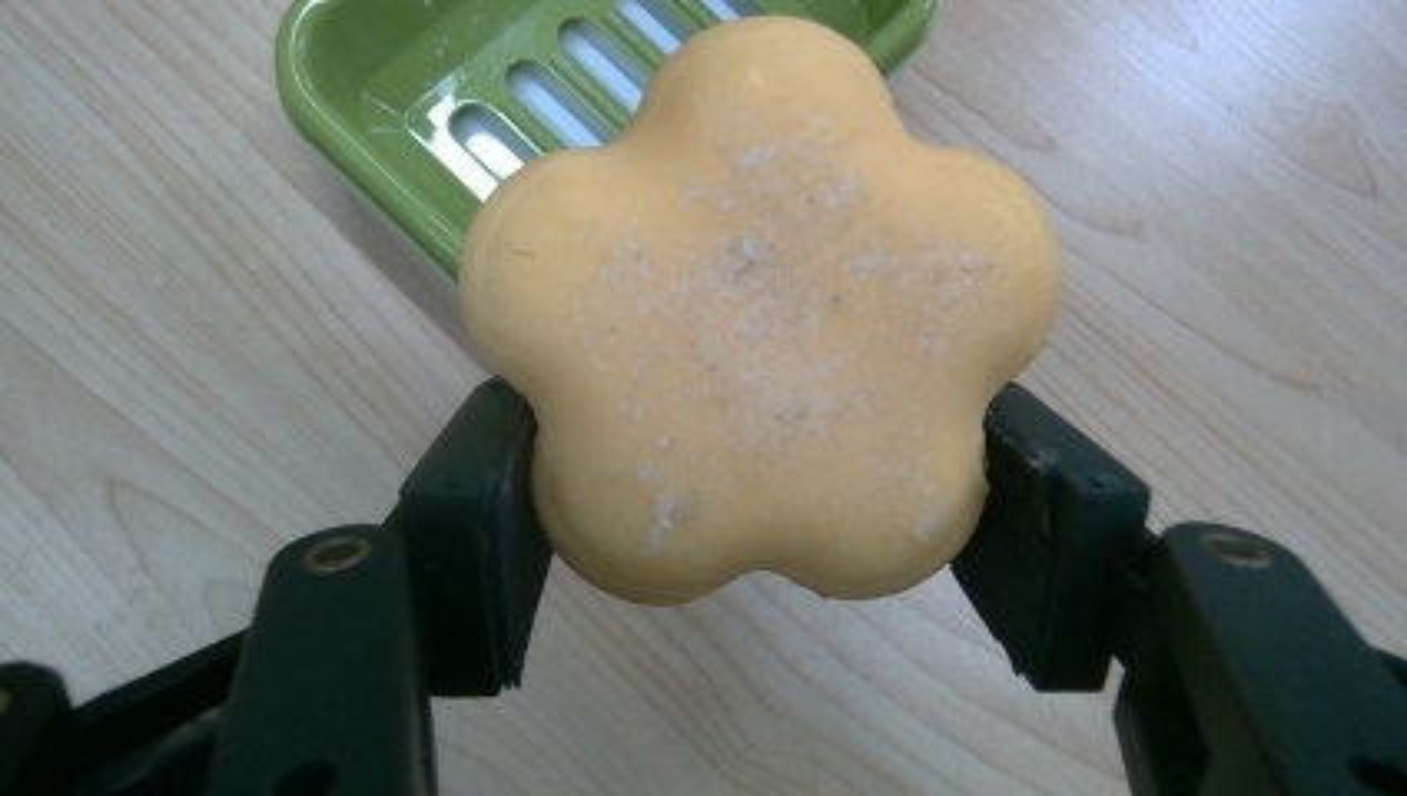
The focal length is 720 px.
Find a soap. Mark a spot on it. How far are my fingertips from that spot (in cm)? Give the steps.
Where the fingertips would meet: at (759, 439), depth ≈ 11.2 cm
Soap: at (761, 306), depth ≈ 7.0 cm
Ahead = object depth - fingertip depth = 7.0 - 11.2 = -4.2 cm
Right of the fingertips ≈ -0.3 cm
Down from the fingertips ≈ -1.5 cm
Straight-line distance = √(ahead² + right² + down²) = √((-4.2)² + (-0.3)² + (-1.5)²) = 4.5 cm
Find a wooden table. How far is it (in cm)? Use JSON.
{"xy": [200, 383], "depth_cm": 16.2}
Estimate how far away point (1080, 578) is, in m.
0.070
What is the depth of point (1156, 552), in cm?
6.7
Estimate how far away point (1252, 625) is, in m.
0.057
